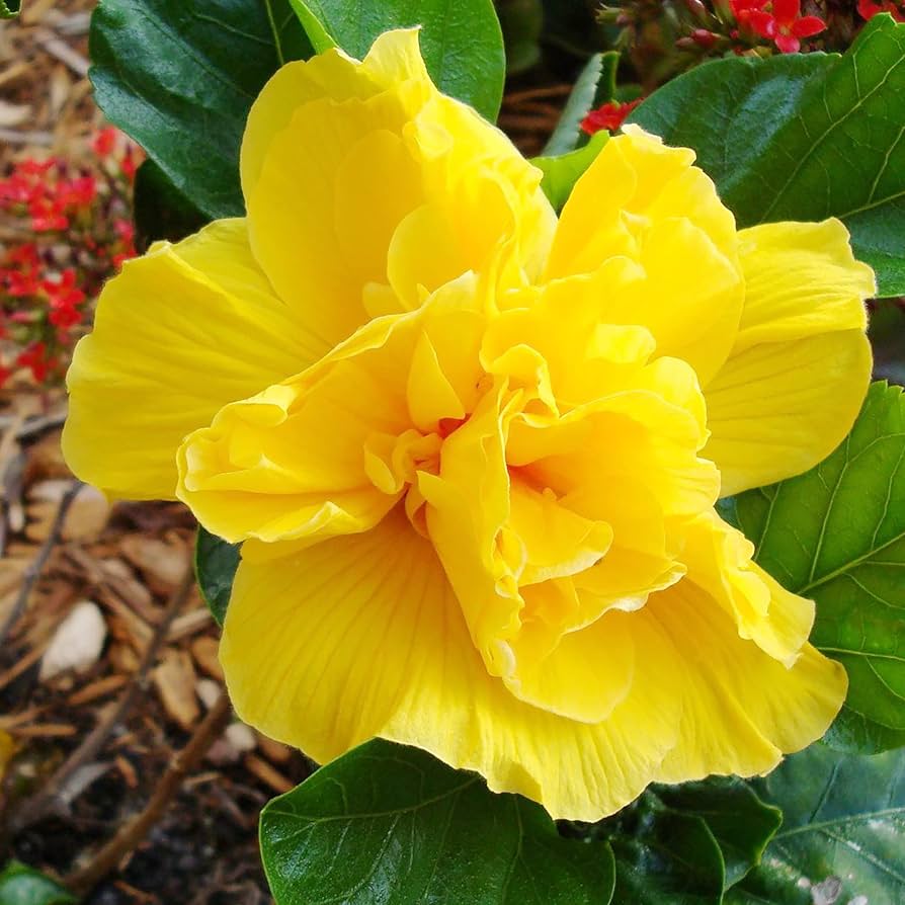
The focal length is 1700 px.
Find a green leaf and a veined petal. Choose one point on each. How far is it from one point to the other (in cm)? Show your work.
Green leaf: at (216, 571), depth ≈ 32.3 cm
Veined petal: at (423, 676), depth ≈ 28.1 cm
Difference in the image plane ≈ 4.3 cm
Depth difference = 32.3 − 28.1 = 4.2 cm
Straight-line distance = √(difference in the image plane² + depth difference²) = √(4.3² + 4.2²) = 6.0 cm
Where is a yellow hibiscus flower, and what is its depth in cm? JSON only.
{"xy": [483, 437], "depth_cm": 27.3}
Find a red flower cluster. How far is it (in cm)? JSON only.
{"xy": [608, 116], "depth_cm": 36.5}
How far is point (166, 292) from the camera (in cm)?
28.4
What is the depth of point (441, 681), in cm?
28.1
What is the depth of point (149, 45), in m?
0.324
